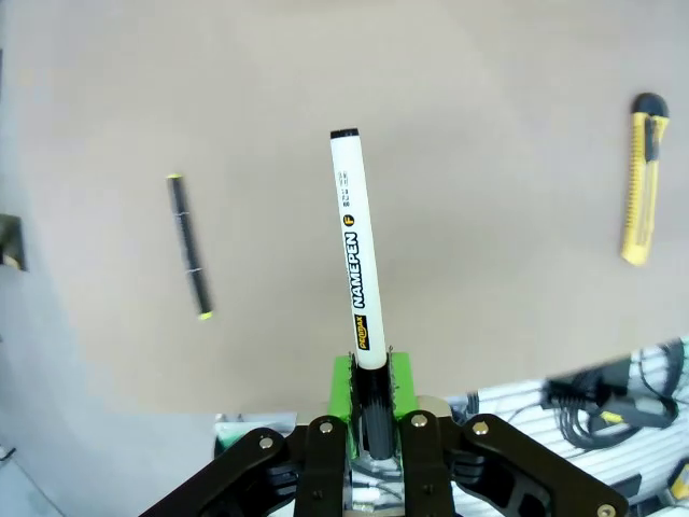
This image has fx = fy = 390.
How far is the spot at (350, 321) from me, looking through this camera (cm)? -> ~33.2 cm
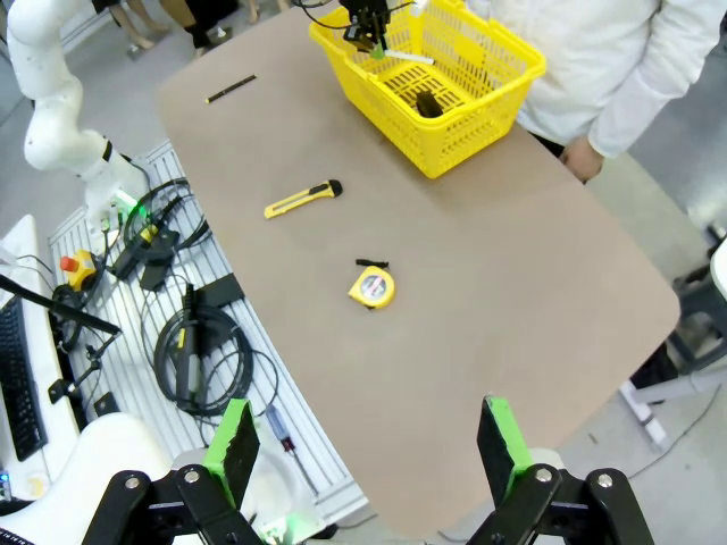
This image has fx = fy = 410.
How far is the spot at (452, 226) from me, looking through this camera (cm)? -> ~65.9 cm
